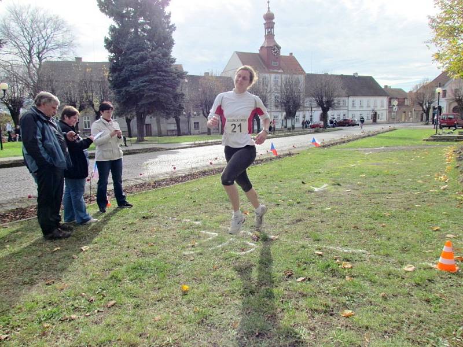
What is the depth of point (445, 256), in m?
3.191
